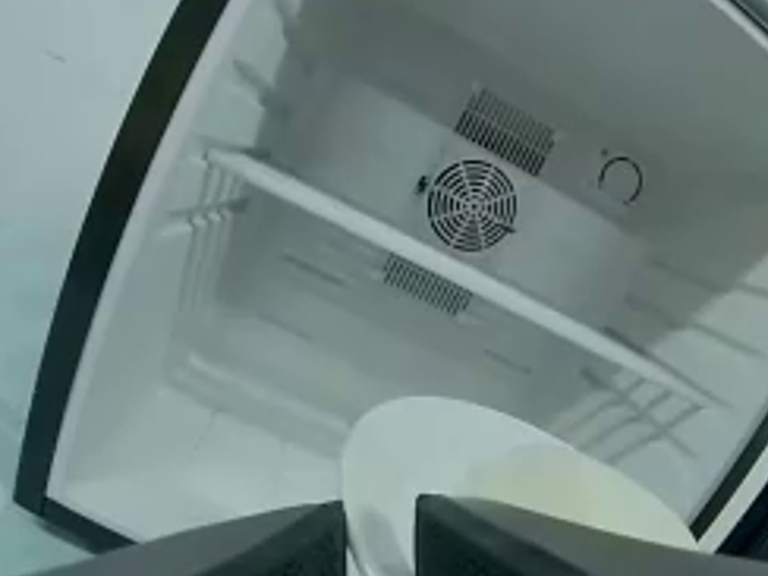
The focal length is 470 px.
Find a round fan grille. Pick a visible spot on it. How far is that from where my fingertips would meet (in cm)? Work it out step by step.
Where the fingertips would meet: at (430, 481), depth ≈ 11.0 cm
Round fan grille: at (473, 206), depth ≈ 41.0 cm
Forward = object depth − fingertip depth = 41.0 − 11.0 = 30.0 cm
Right of the fingertips ≈ 5.8 cm
Down from the fingertips ≈ -10.3 cm
Distance = √(forward² + right² + down²) = √(30.0² + 5.8² + (-10.3)²) = 32.2 cm
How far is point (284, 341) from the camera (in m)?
0.425
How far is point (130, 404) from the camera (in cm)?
29.1
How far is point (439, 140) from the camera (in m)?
0.401
